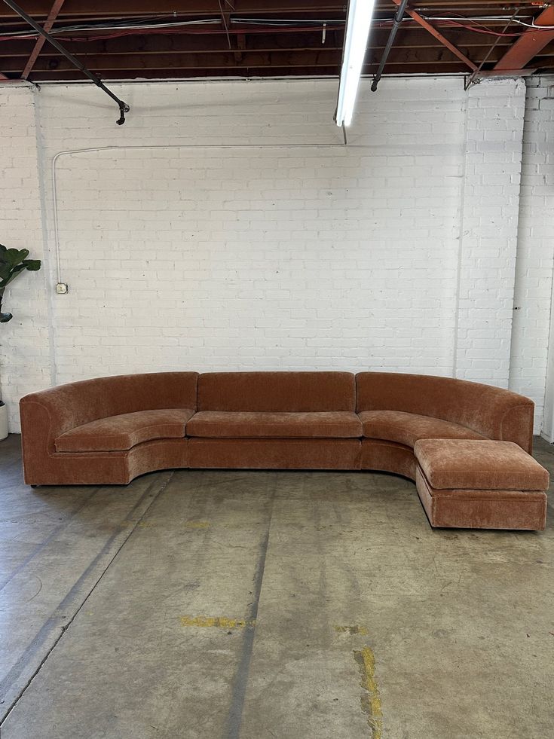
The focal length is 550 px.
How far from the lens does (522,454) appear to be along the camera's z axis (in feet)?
12.2

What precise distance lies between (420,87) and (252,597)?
16.0ft

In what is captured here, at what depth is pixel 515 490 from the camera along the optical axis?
349 cm

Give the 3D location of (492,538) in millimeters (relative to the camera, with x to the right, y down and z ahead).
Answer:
(1348, 1056, 3463)

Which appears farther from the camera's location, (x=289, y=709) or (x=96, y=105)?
(x=96, y=105)

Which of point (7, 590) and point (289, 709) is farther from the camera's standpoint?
point (7, 590)

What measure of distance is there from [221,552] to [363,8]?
3.04 meters

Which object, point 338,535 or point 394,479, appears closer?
point 338,535

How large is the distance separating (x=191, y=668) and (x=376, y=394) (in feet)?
10.7

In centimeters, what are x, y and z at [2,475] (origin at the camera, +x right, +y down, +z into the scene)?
(-232, 90, 469)

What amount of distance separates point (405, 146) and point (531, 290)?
192cm

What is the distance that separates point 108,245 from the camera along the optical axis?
568cm

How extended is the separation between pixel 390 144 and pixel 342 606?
4.39 metres

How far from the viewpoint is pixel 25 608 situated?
2.73m

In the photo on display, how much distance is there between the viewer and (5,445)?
5.59 meters

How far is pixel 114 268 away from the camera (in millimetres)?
5711

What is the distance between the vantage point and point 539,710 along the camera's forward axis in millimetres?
2049

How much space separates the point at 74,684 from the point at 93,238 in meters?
4.47

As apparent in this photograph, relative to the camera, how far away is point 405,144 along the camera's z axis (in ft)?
17.8

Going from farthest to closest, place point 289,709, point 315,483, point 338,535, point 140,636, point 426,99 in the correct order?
point 426,99
point 315,483
point 338,535
point 140,636
point 289,709

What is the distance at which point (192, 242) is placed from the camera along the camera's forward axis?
5637 mm

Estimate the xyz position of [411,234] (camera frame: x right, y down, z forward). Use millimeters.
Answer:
(1333, -1341, 5504)

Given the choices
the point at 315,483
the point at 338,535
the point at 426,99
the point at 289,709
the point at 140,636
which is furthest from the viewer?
the point at 426,99
